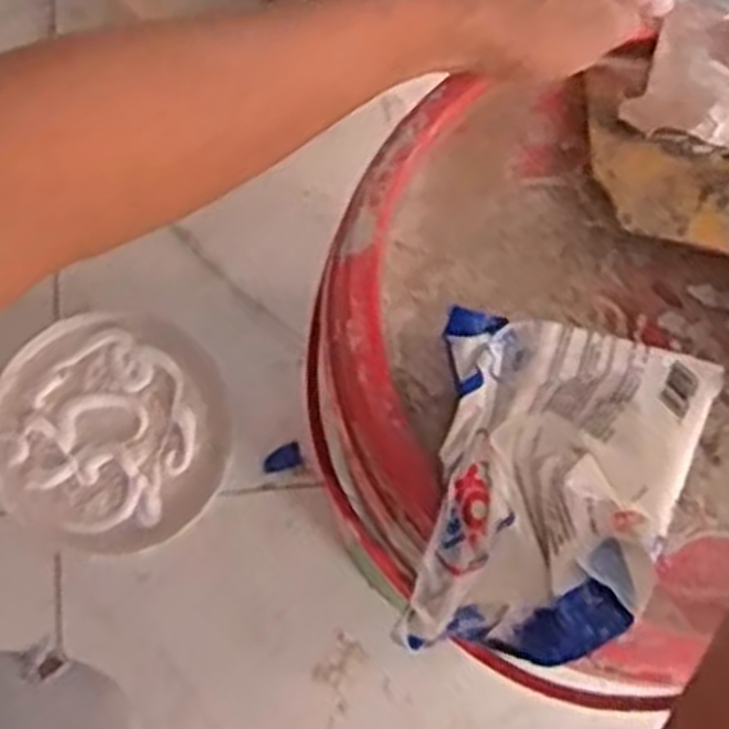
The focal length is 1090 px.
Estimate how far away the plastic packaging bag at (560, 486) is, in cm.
43.2
